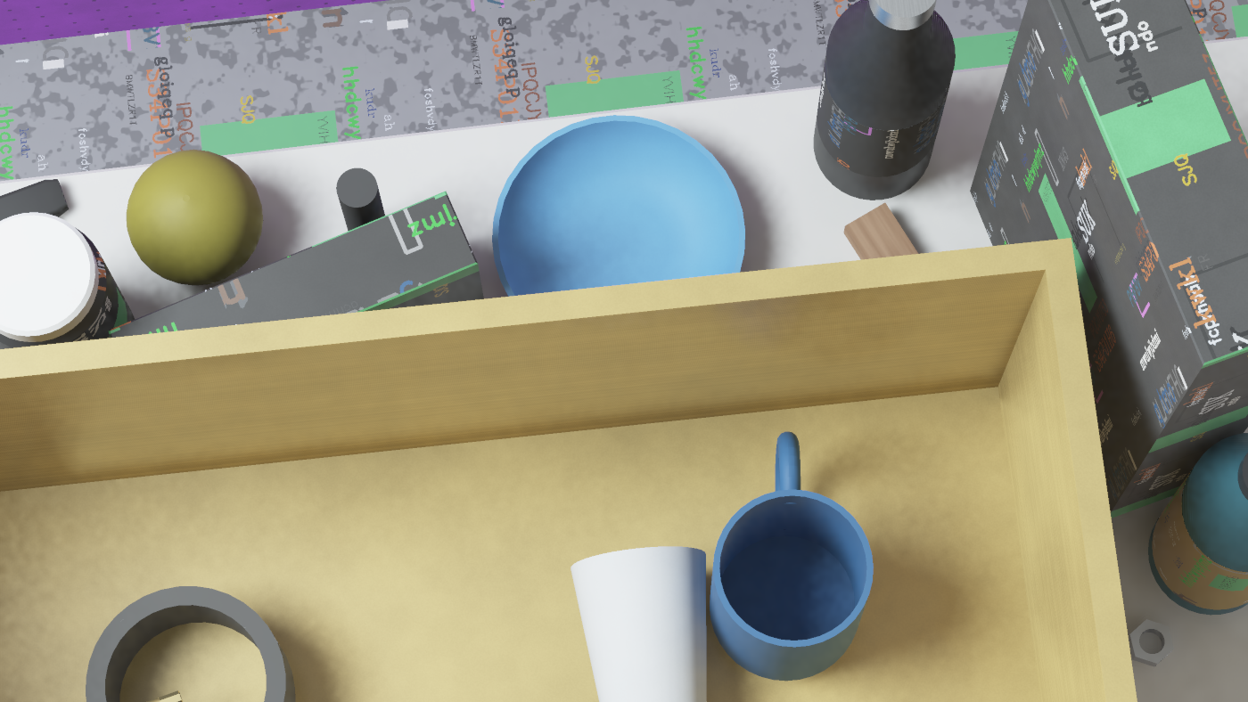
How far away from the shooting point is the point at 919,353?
167.6 centimetres

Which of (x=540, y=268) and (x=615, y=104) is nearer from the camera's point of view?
(x=540, y=268)

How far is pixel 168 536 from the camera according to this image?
5.727 feet

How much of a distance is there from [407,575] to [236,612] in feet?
0.312

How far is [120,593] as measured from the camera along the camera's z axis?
173.9cm

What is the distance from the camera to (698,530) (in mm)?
1745

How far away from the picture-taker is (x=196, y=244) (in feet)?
5.655

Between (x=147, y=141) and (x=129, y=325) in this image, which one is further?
(x=147, y=141)

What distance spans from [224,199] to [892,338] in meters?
0.335

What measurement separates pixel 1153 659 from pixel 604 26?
0.935 m

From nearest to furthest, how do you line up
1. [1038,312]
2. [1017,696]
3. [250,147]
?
[1038,312] → [1017,696] → [250,147]

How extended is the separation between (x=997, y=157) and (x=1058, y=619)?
226mm

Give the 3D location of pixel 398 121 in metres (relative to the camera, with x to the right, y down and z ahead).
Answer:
(-0.159, -0.162, 2.515)

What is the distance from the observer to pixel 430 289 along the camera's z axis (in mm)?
1691

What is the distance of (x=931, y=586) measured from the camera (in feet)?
5.700

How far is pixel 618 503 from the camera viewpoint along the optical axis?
5.736ft

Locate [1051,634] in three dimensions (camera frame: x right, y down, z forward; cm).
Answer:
(19.8, 13.2, 165.8)
